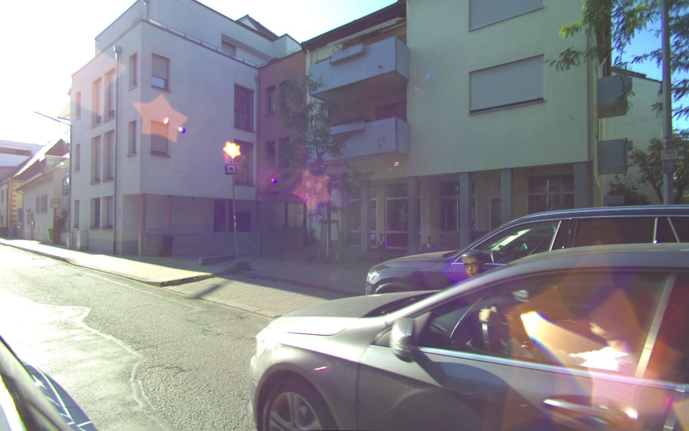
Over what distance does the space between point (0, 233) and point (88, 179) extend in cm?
3629

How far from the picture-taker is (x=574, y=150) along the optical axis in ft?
33.1

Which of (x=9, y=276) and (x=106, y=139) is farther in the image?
(x=106, y=139)

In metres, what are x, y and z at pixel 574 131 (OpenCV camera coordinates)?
(6.65, -2.28, 10.11)

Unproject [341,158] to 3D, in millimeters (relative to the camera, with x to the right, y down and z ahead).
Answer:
(104, -2054, 13514)

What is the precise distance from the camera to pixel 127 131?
16.1m

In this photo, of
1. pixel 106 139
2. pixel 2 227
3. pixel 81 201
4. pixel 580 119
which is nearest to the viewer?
pixel 580 119

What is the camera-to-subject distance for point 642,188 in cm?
2273

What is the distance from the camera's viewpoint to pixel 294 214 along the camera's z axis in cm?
2535

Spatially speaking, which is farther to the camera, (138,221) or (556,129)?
(138,221)

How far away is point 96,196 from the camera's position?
1847 centimetres

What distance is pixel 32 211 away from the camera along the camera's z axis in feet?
99.3

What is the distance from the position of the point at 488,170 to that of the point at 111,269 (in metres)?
13.2

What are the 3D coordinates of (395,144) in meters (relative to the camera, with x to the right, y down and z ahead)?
(1.95, -2.34, 12.34)

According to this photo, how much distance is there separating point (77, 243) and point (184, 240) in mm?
6983

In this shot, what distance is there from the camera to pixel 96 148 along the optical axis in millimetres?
19239

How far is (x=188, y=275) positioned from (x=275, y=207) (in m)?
13.6

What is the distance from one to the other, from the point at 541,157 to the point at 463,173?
2.34 meters

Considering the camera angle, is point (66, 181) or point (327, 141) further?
point (66, 181)

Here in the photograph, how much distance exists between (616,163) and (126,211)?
72.1 ft

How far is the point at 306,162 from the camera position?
41.3ft

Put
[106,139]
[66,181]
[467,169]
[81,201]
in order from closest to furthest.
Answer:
[467,169], [106,139], [81,201], [66,181]

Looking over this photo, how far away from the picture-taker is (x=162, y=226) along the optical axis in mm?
17742
